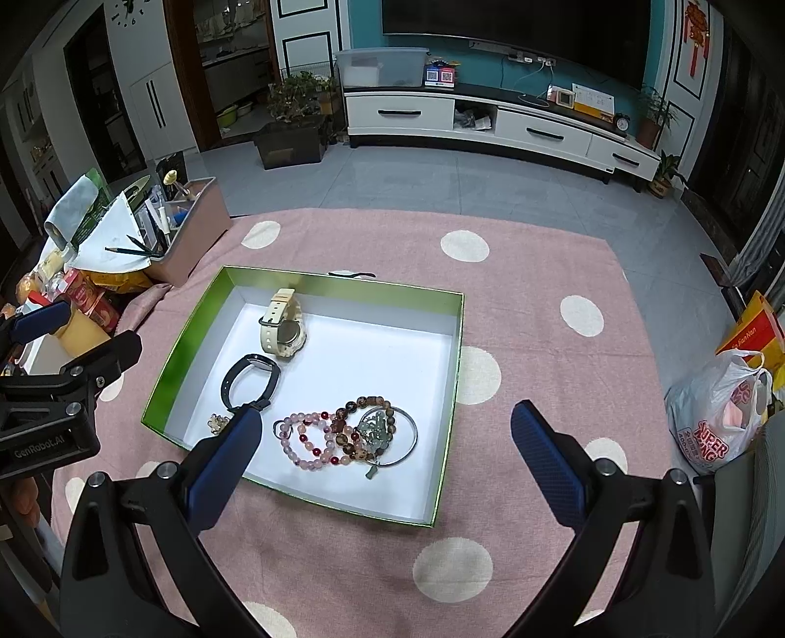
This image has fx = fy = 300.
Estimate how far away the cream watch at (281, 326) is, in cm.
31.8
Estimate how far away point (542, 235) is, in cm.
43.6
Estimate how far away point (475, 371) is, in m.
0.312
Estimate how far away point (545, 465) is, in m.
0.079
